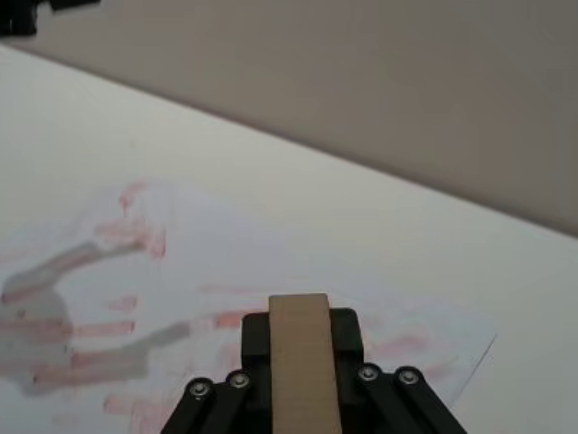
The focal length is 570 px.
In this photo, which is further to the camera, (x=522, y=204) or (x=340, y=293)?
(x=522, y=204)

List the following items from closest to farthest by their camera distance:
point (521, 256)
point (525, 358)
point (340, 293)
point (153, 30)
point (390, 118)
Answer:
1. point (525, 358)
2. point (340, 293)
3. point (521, 256)
4. point (390, 118)
5. point (153, 30)

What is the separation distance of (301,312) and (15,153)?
39.0 centimetres

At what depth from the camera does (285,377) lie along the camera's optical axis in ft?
0.475

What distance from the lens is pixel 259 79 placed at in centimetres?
49.8

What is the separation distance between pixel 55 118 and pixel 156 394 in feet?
1.119

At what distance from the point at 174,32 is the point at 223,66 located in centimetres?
6.5

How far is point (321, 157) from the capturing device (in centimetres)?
47.3

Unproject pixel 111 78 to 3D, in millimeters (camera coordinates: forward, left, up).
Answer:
(610, 195, 152)

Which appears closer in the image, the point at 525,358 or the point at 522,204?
the point at 525,358

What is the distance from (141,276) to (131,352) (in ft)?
0.195

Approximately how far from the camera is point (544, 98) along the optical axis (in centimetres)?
37.5

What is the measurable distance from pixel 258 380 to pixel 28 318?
0.213 metres

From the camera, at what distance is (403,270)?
0.352 metres

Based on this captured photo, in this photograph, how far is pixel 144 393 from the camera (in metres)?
0.272

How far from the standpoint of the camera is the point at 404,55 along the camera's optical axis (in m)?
0.416

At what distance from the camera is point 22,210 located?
1.298ft

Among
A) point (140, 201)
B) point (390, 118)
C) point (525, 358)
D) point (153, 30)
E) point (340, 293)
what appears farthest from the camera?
point (153, 30)

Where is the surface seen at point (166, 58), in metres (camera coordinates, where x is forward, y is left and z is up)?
(0.552, 0.122, 0.158)

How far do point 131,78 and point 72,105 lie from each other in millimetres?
75

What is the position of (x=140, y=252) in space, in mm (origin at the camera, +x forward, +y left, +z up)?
(360, 94, -22)

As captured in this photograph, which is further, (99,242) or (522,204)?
(522,204)

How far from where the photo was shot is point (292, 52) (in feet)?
1.535
